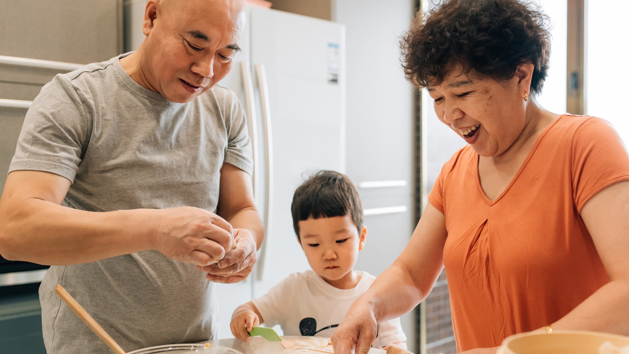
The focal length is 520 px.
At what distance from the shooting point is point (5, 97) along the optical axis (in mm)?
1820

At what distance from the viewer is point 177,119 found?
117cm

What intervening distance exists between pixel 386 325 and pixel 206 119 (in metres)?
0.69

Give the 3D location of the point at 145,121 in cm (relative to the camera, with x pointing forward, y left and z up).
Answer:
(112, 36, 12)

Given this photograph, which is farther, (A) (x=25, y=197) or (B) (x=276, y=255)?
(B) (x=276, y=255)

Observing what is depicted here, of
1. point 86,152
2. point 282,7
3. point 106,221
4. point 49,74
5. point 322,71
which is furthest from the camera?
point 282,7

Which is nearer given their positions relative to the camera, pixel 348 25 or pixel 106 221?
pixel 106 221

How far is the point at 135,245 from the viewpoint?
89 cm

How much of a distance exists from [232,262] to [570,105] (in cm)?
286

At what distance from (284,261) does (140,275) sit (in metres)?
1.16

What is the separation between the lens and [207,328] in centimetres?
120

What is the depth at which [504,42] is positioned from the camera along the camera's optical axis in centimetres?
95

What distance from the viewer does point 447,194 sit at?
1.12m

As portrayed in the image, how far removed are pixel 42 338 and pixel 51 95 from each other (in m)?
1.23

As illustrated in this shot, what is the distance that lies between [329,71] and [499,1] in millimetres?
1464

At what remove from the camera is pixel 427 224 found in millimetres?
1155

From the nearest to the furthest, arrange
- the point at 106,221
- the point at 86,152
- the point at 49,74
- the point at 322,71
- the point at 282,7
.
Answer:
the point at 106,221 < the point at 86,152 < the point at 49,74 < the point at 322,71 < the point at 282,7

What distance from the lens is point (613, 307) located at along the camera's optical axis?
2.43 feet

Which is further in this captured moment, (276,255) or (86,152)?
(276,255)

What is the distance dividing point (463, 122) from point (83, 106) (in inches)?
29.7

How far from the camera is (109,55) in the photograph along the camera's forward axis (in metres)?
2.06

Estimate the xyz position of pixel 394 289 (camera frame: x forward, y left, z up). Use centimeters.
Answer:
(108, -17, -24)

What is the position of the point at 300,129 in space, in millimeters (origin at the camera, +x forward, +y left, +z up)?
(2304, 61, 211)
